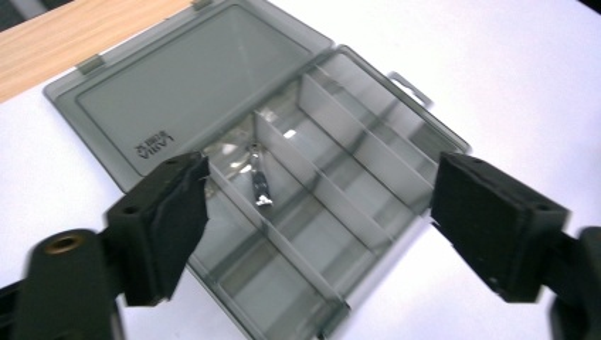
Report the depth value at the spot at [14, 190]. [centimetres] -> 21.6 cm, roughly.
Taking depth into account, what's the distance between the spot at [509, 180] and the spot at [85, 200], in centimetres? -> I'd say 25.2 cm.
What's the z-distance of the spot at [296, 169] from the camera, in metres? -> It's 0.229 m away.
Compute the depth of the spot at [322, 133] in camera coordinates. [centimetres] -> 26.1 cm, roughly.
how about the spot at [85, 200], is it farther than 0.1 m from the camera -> Yes
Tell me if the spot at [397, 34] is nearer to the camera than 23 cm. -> No
